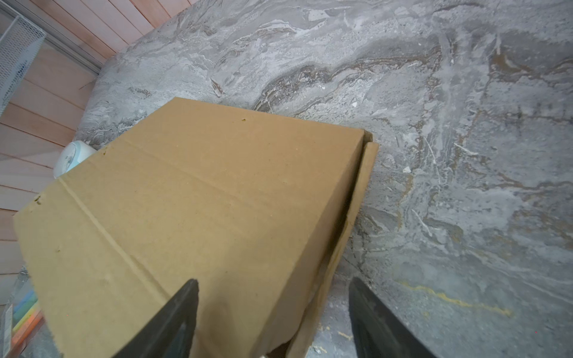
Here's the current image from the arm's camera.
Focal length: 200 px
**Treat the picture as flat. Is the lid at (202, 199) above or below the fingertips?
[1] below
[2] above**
[2]

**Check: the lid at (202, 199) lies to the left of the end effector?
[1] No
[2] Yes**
[2]

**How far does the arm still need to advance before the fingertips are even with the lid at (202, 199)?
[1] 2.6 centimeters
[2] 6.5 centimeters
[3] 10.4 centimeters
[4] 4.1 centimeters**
[2]

